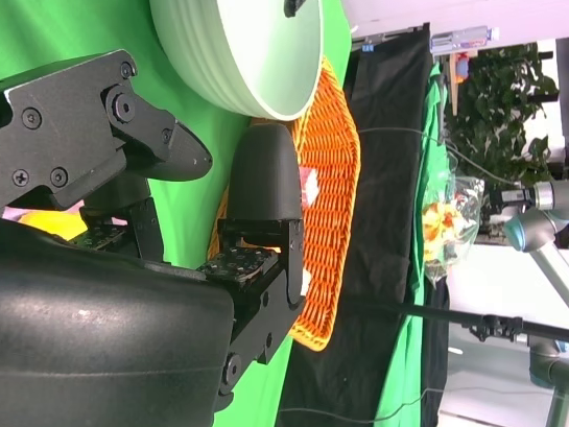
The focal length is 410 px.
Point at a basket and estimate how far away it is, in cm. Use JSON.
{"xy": [329, 193], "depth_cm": 54.1}
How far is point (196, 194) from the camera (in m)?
0.371
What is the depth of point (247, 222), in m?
0.151
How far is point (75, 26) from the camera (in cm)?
26.1
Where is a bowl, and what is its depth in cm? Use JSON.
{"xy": [214, 37], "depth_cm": 25.6}
